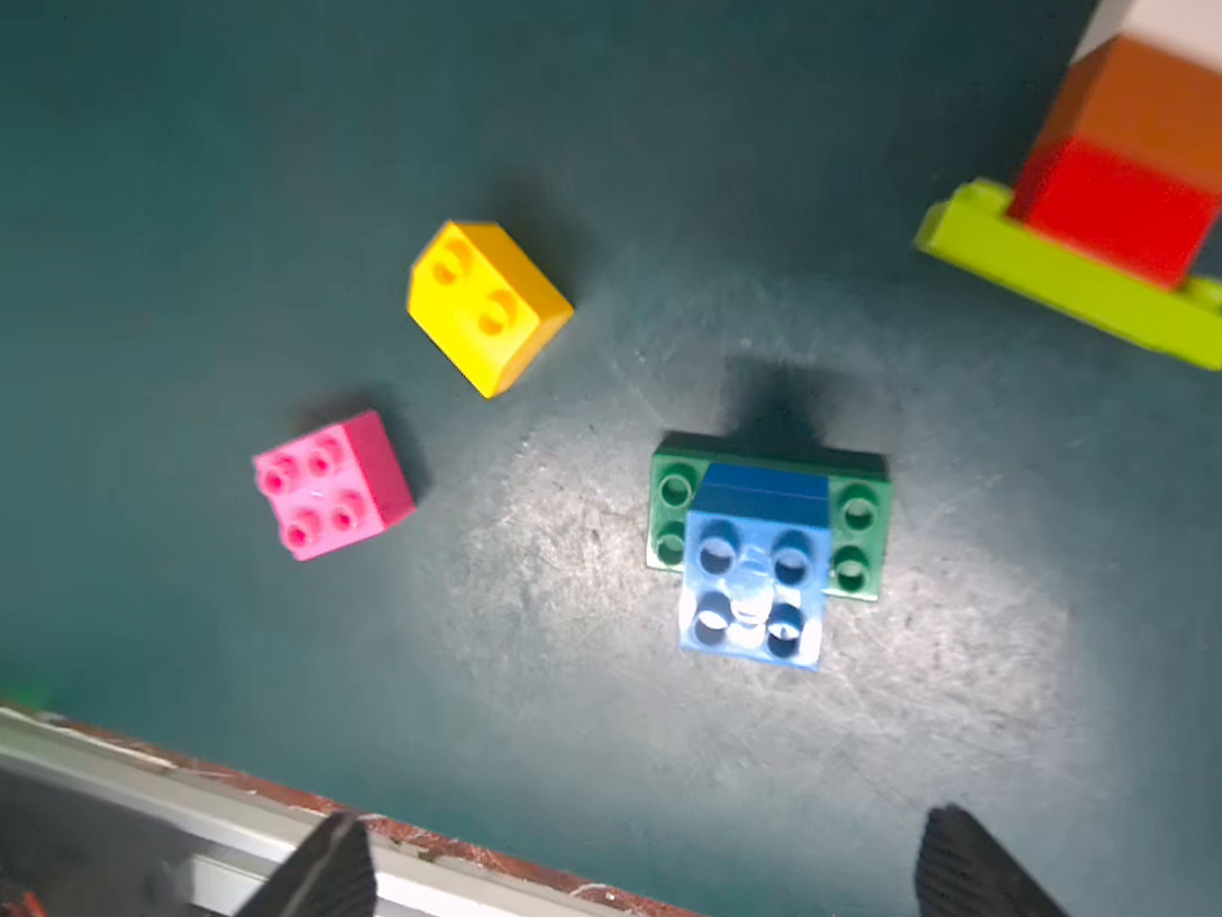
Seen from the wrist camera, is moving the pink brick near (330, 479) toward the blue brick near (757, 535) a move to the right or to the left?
Right
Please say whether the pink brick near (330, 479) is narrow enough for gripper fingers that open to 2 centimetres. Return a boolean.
False
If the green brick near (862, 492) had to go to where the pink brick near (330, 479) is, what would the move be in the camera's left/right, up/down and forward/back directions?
Left: 14.8 centimetres, up: 0.2 centimetres and forward: 2.5 centimetres
